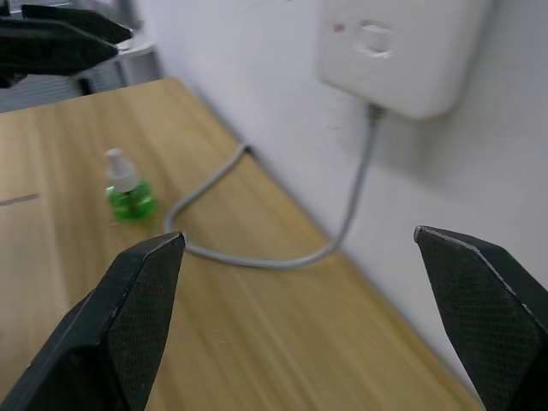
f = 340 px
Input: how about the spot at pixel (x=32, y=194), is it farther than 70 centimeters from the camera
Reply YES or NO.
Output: NO.
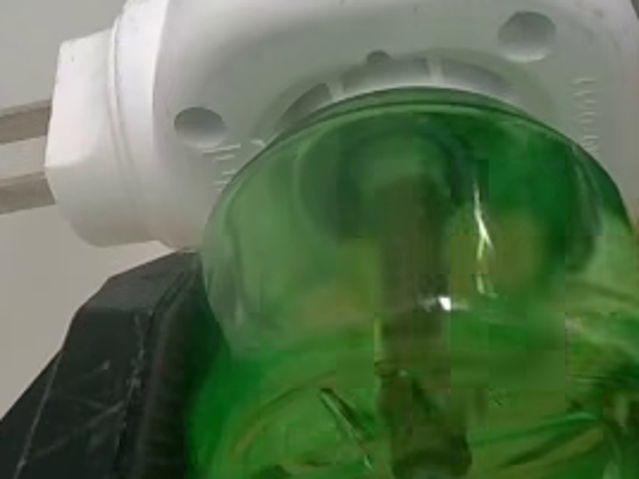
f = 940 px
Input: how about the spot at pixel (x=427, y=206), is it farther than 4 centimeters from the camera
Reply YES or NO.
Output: YES.
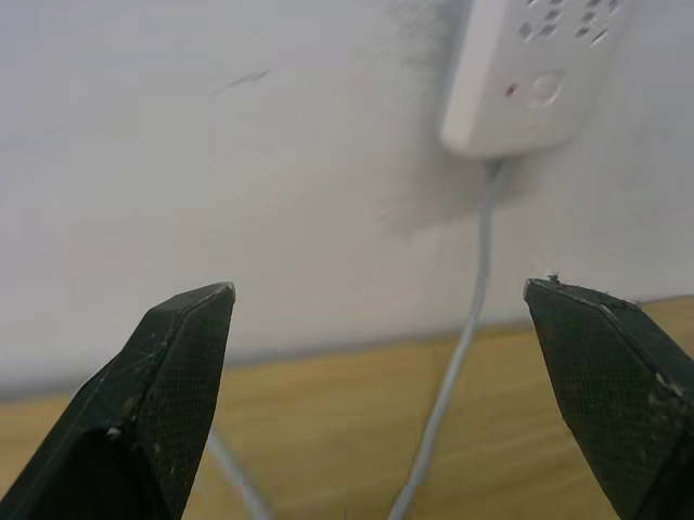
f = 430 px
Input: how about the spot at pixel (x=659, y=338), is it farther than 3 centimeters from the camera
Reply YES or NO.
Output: YES.
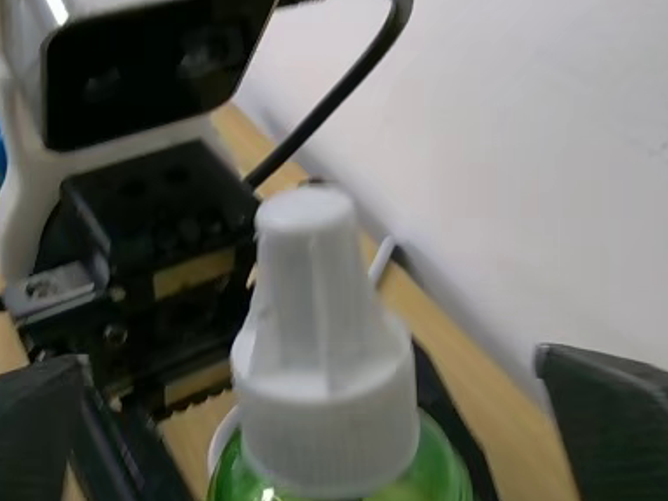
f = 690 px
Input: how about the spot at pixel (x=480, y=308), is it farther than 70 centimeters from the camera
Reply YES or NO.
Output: NO.
